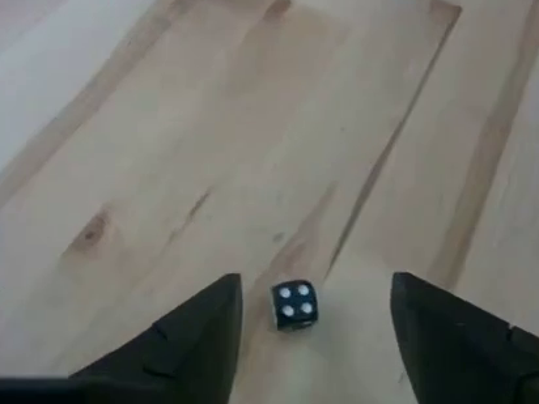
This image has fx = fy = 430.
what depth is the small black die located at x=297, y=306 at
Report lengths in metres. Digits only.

0.142

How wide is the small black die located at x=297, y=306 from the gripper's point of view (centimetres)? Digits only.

1.4

